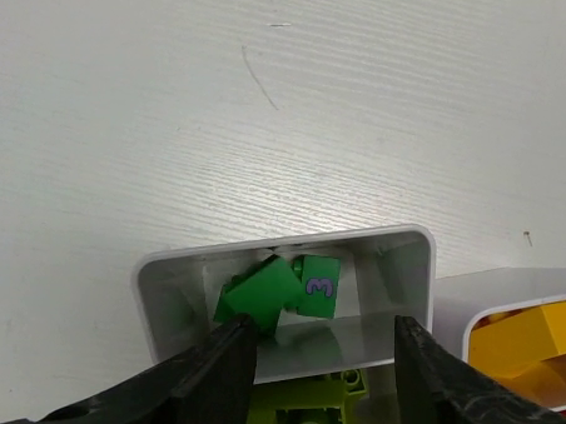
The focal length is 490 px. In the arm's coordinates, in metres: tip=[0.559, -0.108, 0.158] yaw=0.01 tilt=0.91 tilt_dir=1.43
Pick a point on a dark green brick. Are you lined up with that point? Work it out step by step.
Dark green brick: at (257, 297)
Where the gripper would land, going straight down: (293, 306)
Offset right in the image ~ -0.019 m
Offset up in the image ~ 0.006 m
Image right, in the arm's axes = (cos(yaw), sin(yaw)) = (cos(0.01), sin(0.01)) = (1.000, 0.010)
Image up, in the arm's axes = (-sin(yaw), cos(yaw)) = (-0.010, 1.000)
Move = offset right * image right + offset up * image up = -0.019 * (1.000, 0.010) + 0.006 * (-0.010, 1.000) = (-0.019, 0.006) m
Target = tip + move = (0.559, -0.108) + (-0.019, 0.006) = (0.540, -0.102) m
Length of the move = sqrt((-0.019)**2 + 0.006**2) = 0.01992 m
Lined up (within 0.02 m)? 0.01992 < 0.02, so yes
